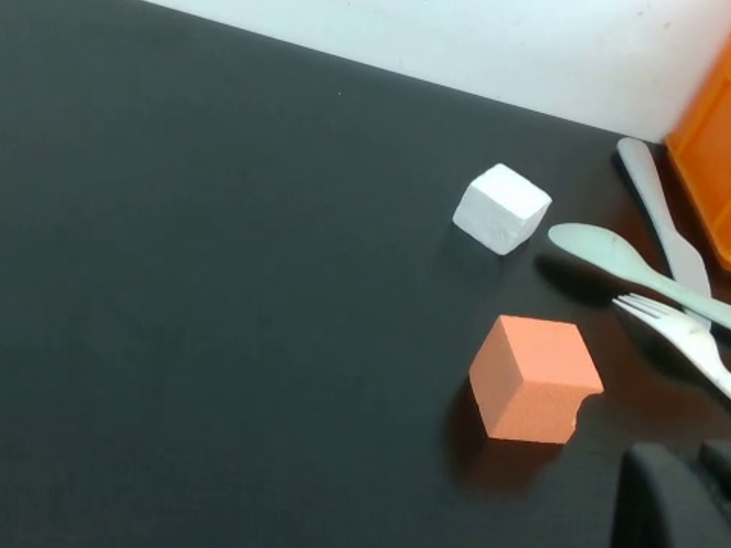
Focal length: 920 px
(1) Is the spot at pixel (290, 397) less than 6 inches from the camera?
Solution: nope
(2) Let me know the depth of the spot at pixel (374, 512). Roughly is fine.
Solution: 13 inches
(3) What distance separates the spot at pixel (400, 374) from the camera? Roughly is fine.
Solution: 16 inches
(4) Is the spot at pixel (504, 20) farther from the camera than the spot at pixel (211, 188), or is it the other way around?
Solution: the spot at pixel (504, 20)
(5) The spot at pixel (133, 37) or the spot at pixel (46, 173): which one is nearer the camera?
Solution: the spot at pixel (46, 173)
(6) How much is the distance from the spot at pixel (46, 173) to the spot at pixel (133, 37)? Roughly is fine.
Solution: 6 inches
